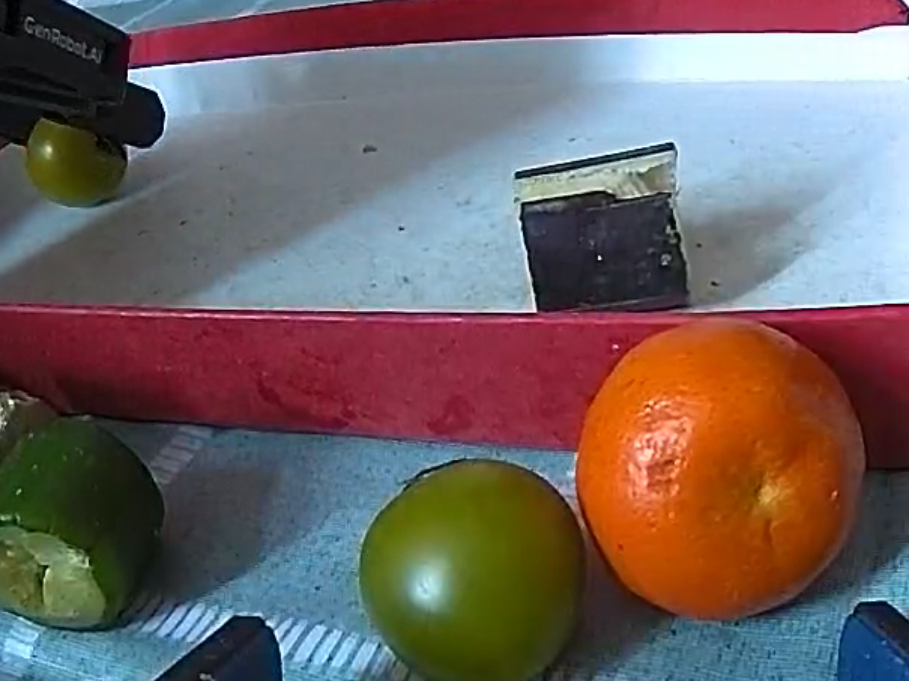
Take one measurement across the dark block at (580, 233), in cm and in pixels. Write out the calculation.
Actual size ≈ 3.3 cm
Endpoints: (522, 238), (679, 225)
Size in the image = √((679 − 522)² + (238 − 225)²) = 158 px
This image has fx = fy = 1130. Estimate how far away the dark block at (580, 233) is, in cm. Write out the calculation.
Distance from the camera = focal length × actual size / size in the image = 1130 × 3.3 / 158 = 23.6 cm
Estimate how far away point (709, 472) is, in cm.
15.7
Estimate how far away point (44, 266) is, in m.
0.318
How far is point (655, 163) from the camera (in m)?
0.235
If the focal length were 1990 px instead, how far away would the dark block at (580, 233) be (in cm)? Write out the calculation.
Distance from the camera = focal length × actual size / size in the image = 1990 × 3.3 / 158 = 41.6 cm
